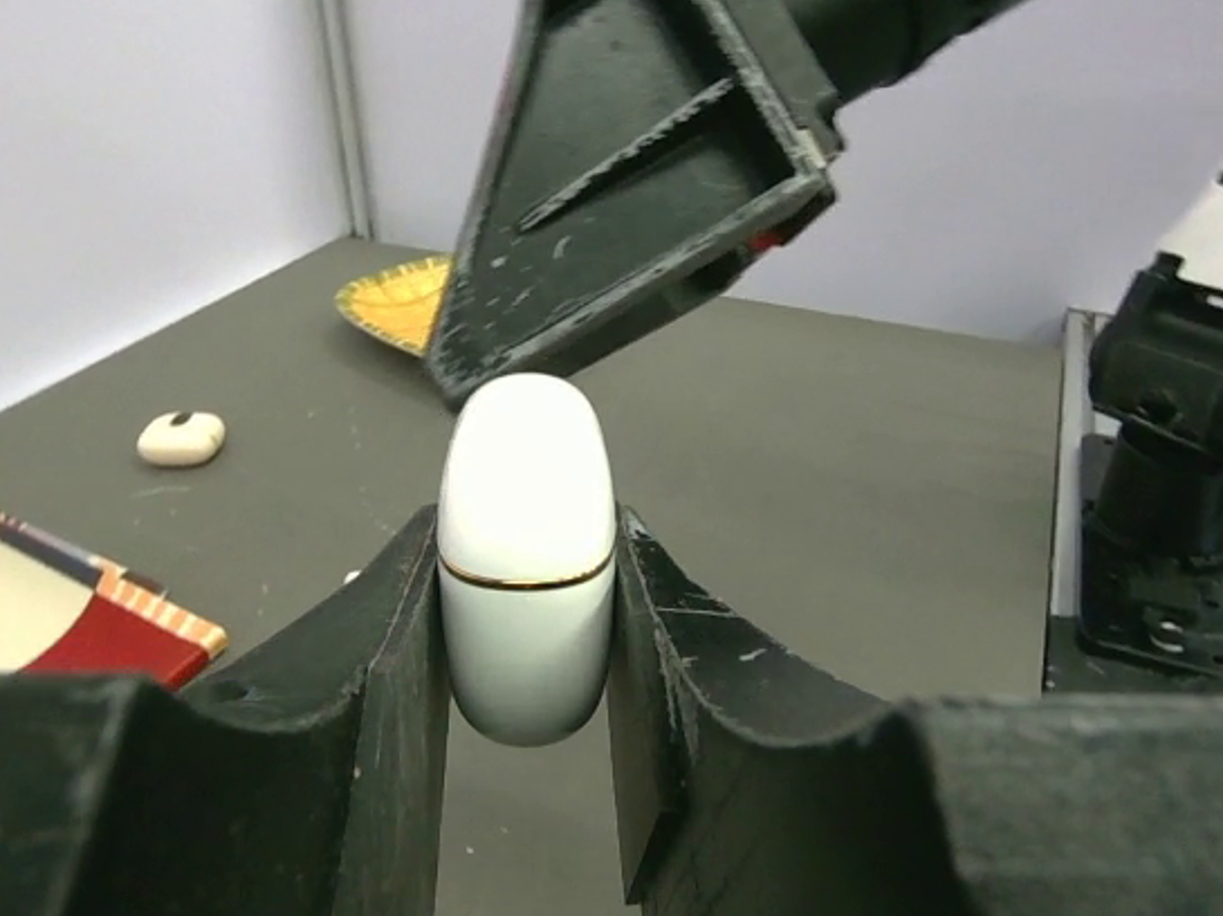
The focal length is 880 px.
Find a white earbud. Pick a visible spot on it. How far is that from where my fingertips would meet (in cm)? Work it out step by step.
Where the fingertips would meet: pixel (528, 527), depth ≈ 14.9 cm
White earbud: pixel (528, 501), depth ≈ 10.3 cm
Forward = object depth − fingertip depth = 10.3 − 14.9 = -4.6 cm
Right of the fingertips ≈ 0.0 cm
Down from the fingertips ≈ -0.9 cm
Distance = √(forward² + right² + down²) = √((-4.6)² + 0.0² + (-0.9)²) = 4.7 cm
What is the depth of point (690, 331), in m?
0.727
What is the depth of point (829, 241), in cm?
78.0
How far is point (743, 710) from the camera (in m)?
0.072
